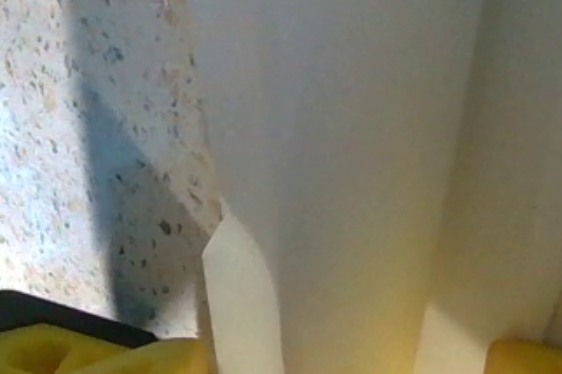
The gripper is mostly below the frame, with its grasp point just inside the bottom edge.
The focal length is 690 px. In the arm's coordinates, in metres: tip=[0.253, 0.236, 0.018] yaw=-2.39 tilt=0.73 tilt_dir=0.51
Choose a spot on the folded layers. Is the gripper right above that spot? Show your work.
Folded layers: pixel (390, 131)
Where the gripper would land: (374, 354)
Error right in the picture ≈ 0.003 m
Error up in the picture ≈ 0.034 m
Picture right, in the arm's axes = (cos(yaw), sin(yaw)) = (cos(-2.39), sin(-2.39)) = (-0.731, -0.683)
Picture up, in the arm's axes = (-sin(yaw), cos(yaw)) = (0.683, -0.731)
Move = error right × picture right + error up × picture up = 0.003 × (-0.731, -0.683) + 0.034 × (0.683, -0.731) = (0.021, -0.027) m
New position = tip + move = (0.253, 0.236) + (0.021, -0.027) = (0.274, 0.209) m
Distance to move = √(0.021² + (-0.027)²) = 0.034 m
Lined up (within 0.02 m)? 0.034 ≥ 0.02, so no
